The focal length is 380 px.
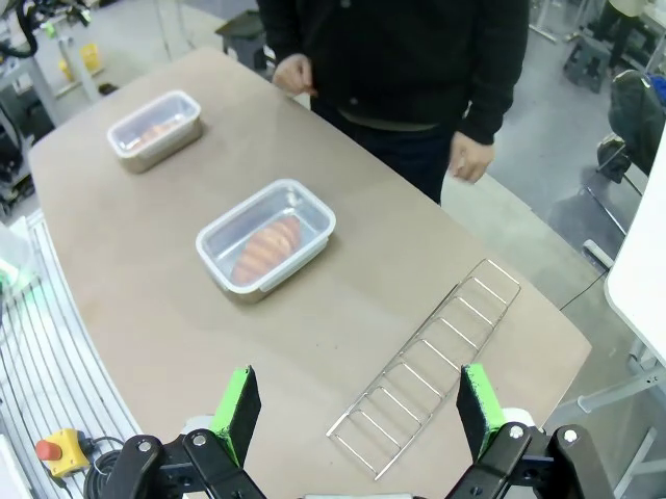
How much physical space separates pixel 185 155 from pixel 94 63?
2885 millimetres

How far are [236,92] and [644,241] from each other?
3.248ft

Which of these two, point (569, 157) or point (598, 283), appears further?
point (569, 157)

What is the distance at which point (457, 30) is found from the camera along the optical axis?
20.23 inches

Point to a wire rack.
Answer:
(430,365)

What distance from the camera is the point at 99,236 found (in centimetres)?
60.0

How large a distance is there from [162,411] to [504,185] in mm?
1940

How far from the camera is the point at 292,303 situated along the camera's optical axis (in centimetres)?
54.5

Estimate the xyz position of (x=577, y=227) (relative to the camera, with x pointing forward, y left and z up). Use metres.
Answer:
(1.748, -1.326, 0.170)

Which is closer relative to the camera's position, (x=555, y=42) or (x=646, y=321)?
(x=646, y=321)

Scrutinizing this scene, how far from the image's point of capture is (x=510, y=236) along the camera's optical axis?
67.16 inches

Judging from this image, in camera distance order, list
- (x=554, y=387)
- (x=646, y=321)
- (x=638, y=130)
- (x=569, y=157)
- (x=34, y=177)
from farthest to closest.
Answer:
(x=569, y=157), (x=638, y=130), (x=34, y=177), (x=646, y=321), (x=554, y=387)

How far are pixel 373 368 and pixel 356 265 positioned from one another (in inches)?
6.39

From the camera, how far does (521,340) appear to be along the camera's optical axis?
514mm

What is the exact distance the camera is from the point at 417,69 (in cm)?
58.5

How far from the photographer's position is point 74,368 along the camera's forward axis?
60.8cm

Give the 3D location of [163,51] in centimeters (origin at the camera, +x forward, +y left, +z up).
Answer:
(258.1, 140.9, 172.2)

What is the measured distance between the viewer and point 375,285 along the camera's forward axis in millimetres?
560
